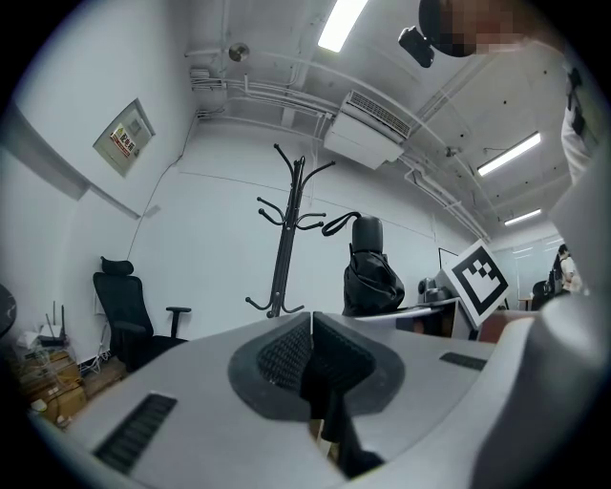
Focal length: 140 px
Q: Measure the straight-line distance from the umbrella at pixel x=369, y=278 to the surface at x=218, y=188. Answer in a sentence.
A: The 3D distance between the umbrella at pixel x=369, y=278 and the surface at x=218, y=188 comes to 1.69 meters.
Q: Depth to the coat stand at pixel x=284, y=244, please. Answer in a sentence.
A: The distance between the lens and the coat stand at pixel x=284, y=244 is 0.54 meters.
Q: Which of the surface at x=253, y=230 and the umbrella at pixel x=369, y=278 is at the greater distance from the camera? Answer in a sentence.
A: Out of the surface at x=253, y=230 and the umbrella at pixel x=369, y=278, the one further from the camera is the surface at x=253, y=230.
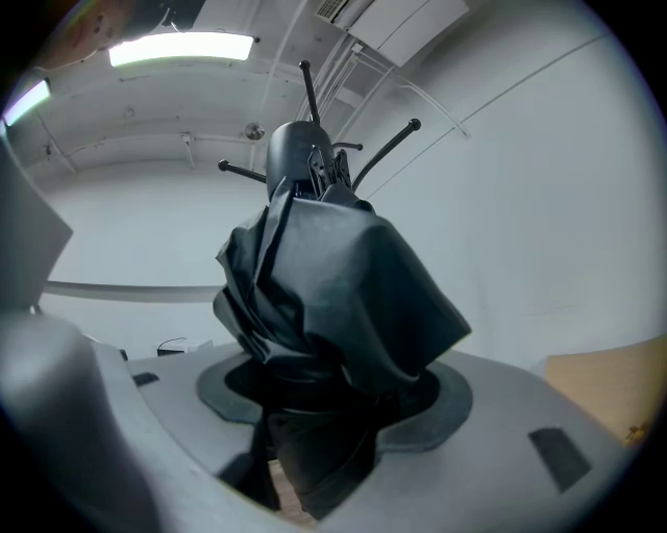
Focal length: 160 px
Q: Measure the straight-line distance from the surface at x=373, y=320 to the folded black umbrella at pixel x=334, y=281. Answer in a sentence.
A: The 3D distance between the surface at x=373, y=320 and the folded black umbrella at pixel x=334, y=281 comes to 0.02 meters.
Q: Depth to the surface at x=207, y=200, please. Answer in a sentence.
A: The distance between the lens and the surface at x=207, y=200 is 1.42 meters.
Q: Which of the surface at x=394, y=220 and the surface at x=250, y=244 is at the greater distance from the camera? Answer in a sentence.
A: Out of the surface at x=394, y=220 and the surface at x=250, y=244, the one further from the camera is the surface at x=394, y=220.
